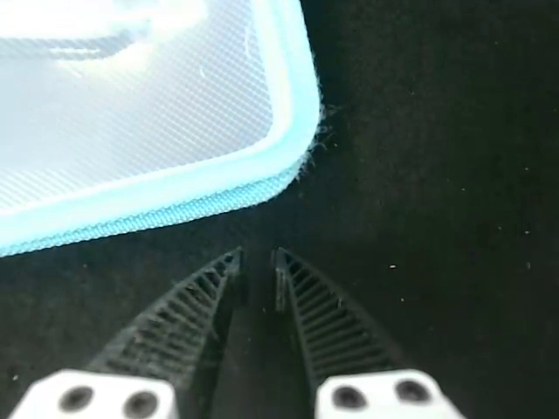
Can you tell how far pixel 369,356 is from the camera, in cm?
8.9 cm
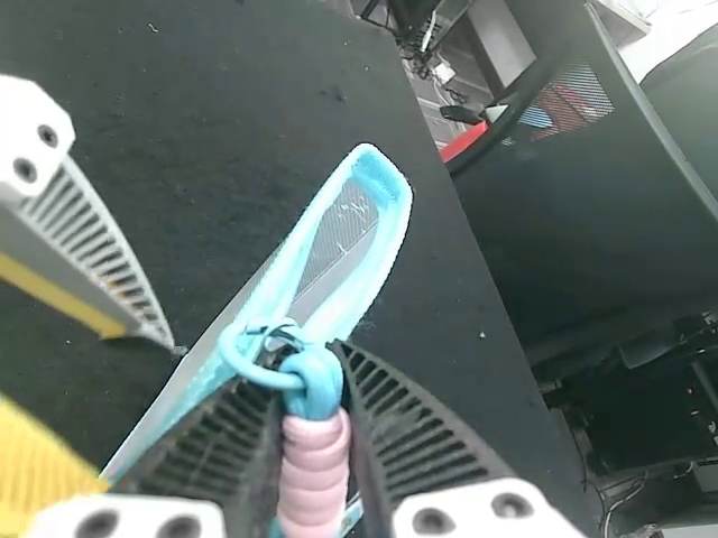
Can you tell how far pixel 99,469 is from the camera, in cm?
28.2 cm
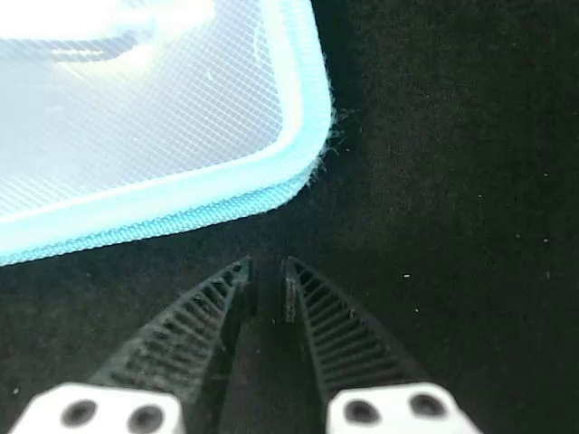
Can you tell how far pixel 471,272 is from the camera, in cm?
15.4 cm
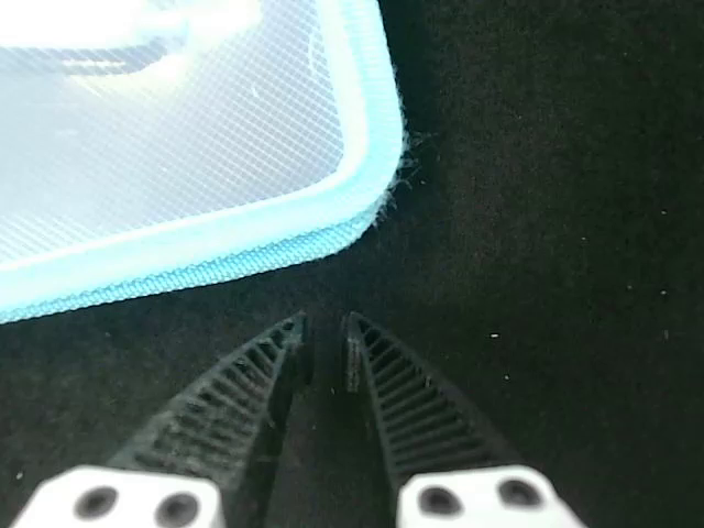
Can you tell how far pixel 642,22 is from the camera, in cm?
15.9 cm
